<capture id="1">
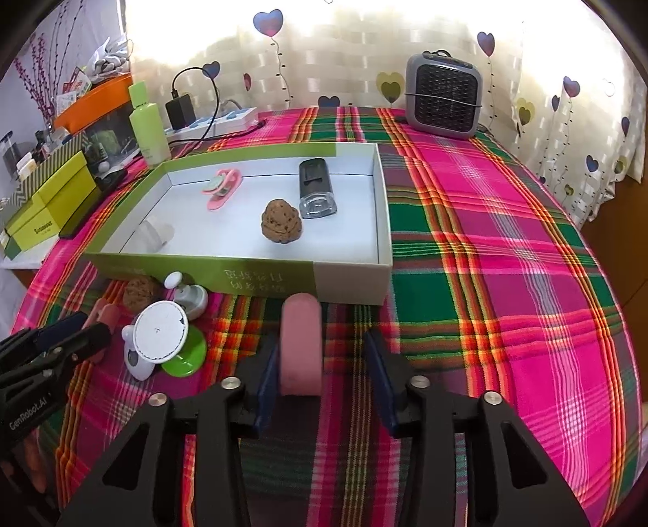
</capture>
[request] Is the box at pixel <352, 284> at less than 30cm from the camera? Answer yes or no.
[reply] Yes
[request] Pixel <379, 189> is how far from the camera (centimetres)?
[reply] From the viewpoint of this photo, pixel <379, 189> is 18.0cm away.
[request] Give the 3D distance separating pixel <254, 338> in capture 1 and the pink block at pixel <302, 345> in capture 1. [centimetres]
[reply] The vector from pixel <254, 338> in capture 1 to the pink block at pixel <302, 345> in capture 1 has a length of 4.2cm.
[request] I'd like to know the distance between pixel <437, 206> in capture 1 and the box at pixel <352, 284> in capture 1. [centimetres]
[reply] The 3D distance between pixel <437, 206> in capture 1 and the box at pixel <352, 284> in capture 1 comes to 12.6cm.
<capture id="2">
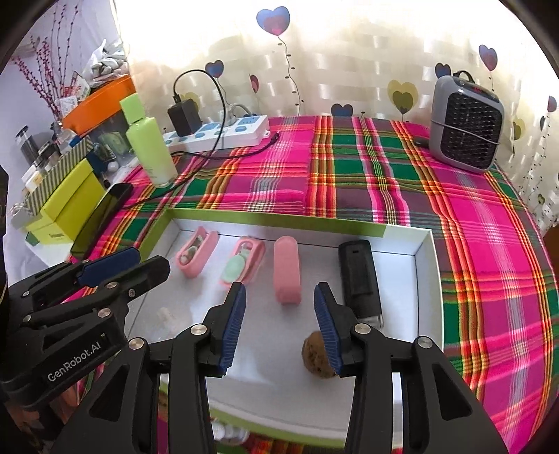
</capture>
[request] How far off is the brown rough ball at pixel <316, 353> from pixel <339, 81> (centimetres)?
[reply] Between pixel <339, 81> and the brown rough ball at pixel <316, 353>, the distance is 43.2cm.
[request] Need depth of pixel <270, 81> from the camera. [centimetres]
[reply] The depth of pixel <270, 81> is 35.4cm.
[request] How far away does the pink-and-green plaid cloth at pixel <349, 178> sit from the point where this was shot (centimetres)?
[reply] The camera's distance to the pink-and-green plaid cloth at pixel <349, 178> comes out to 23.1cm.
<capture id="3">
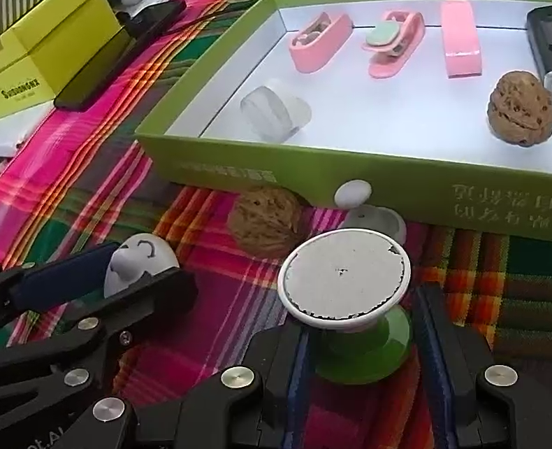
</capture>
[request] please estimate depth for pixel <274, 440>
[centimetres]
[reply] The range from the camera to pixel <274, 440> is 7.3cm.
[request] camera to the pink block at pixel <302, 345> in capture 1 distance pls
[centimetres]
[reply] The pink block at pixel <302, 345> in capture 1 sits 10.1cm from the camera.
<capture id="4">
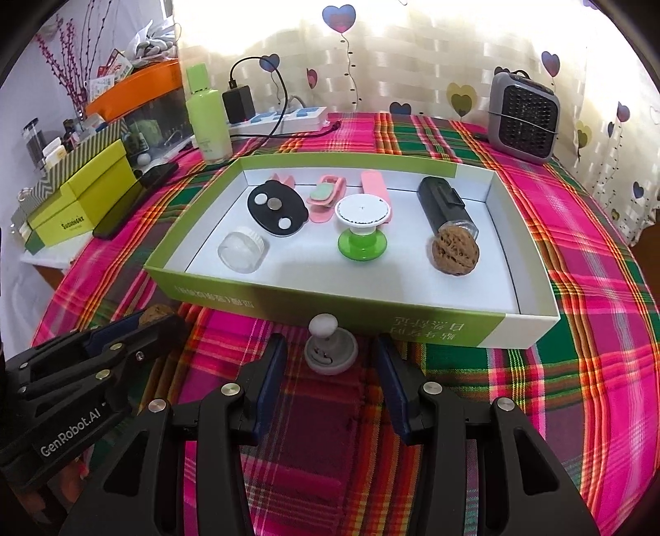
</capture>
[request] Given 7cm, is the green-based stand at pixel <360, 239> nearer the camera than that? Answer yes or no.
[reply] No
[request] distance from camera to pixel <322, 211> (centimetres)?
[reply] The estimated depth of pixel <322, 211> from the camera is 19.9cm.
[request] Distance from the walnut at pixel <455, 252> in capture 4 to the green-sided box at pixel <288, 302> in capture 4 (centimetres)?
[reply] Taking depth into account, the green-sided box at pixel <288, 302> in capture 4 and the walnut at pixel <455, 252> in capture 4 are 9.8cm apart.
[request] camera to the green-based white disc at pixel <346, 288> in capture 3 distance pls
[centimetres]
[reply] Judging by eye, the green-based white disc at pixel <346, 288> in capture 3 is 10.3cm from the camera.
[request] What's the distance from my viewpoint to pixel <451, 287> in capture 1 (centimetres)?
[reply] Seen from the camera, pixel <451, 287> in capture 1 lies at a depth of 14.4cm.
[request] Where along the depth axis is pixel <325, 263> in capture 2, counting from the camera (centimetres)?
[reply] From where the picture was taken, pixel <325, 263> in capture 2 is about 16.9cm away.
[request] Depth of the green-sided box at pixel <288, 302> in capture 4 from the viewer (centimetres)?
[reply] The distance between the lens and the green-sided box at pixel <288, 302> in capture 4 is 11.8cm.
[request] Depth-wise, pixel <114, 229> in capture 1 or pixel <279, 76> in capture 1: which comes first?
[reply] Comparing pixel <114, 229> in capture 1 and pixel <279, 76> in capture 1, the smaller distance from the camera belongs to pixel <114, 229> in capture 1.
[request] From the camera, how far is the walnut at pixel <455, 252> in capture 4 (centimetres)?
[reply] The distance from the camera to the walnut at pixel <455, 252> in capture 4 is 13.4cm.
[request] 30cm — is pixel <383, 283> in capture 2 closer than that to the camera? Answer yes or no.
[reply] Yes
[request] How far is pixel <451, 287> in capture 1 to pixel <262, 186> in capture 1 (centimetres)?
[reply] The straight-line distance between pixel <451, 287> in capture 1 and pixel <262, 186> in capture 1 is 18.7cm.
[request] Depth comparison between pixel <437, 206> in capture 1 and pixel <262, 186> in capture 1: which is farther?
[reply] From the camera's viewpoint, the farther of pixel <437, 206> in capture 1 and pixel <262, 186> in capture 1 is pixel <262, 186> in capture 1.
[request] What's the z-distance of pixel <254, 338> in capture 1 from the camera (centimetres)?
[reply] From the lens, pixel <254, 338> in capture 1 is about 13.0cm away.
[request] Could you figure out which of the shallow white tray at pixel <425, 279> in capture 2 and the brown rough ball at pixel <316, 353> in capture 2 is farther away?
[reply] Checking the shallow white tray at pixel <425, 279> in capture 2 against the brown rough ball at pixel <316, 353> in capture 2, the farther from the camera turns out to be the shallow white tray.
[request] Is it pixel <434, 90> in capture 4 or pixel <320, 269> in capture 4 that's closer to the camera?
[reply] Of pixel <434, 90> in capture 4 and pixel <320, 269> in capture 4, the shallower in depth is pixel <320, 269> in capture 4.
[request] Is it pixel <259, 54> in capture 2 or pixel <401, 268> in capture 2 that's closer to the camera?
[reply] Comparing pixel <259, 54> in capture 2 with pixel <401, 268> in capture 2, the nearer to the camera is pixel <401, 268> in capture 2.
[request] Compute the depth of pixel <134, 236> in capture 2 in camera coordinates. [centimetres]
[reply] Relative to the camera, pixel <134, 236> in capture 2 sits at a depth of 23.5cm.
